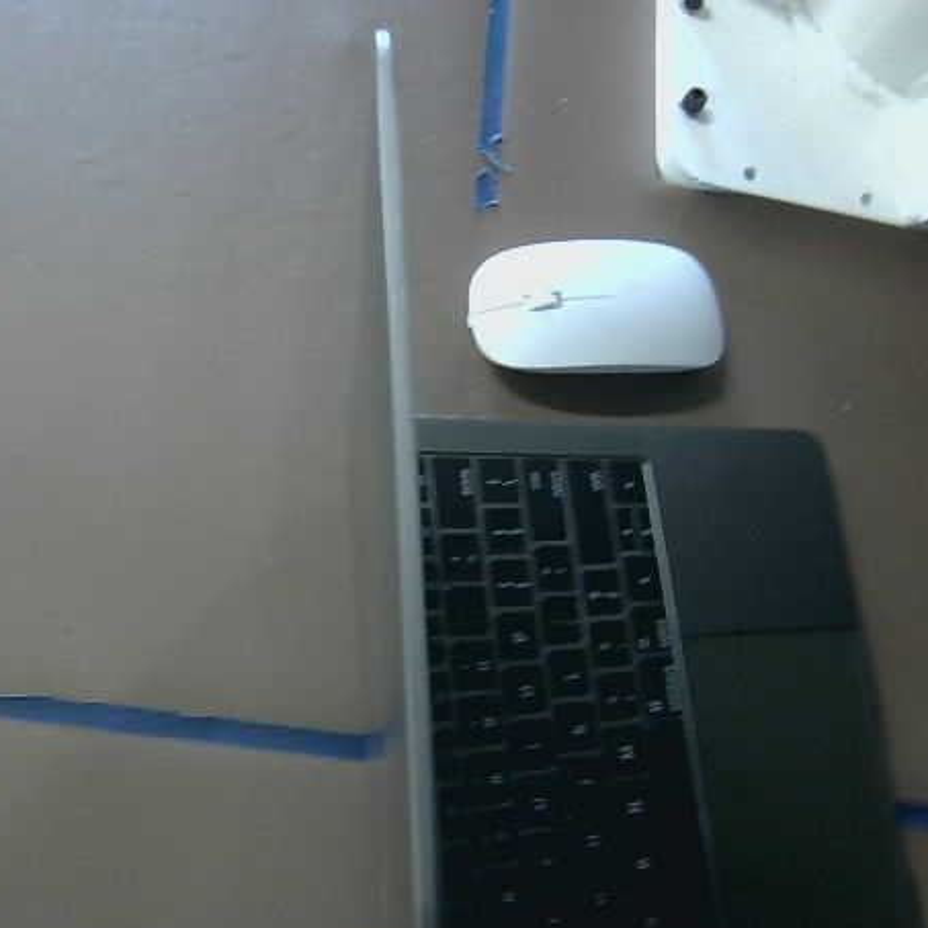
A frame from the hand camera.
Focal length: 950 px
Query: Can u tell how long the white mouse near (580,306) is
Use centimeters. Round it.
Result: around 11 cm
Query: how far away is the white mouse near (580,306) from the camera in this shot
Use centimeters. Round it.
Result: around 39 cm
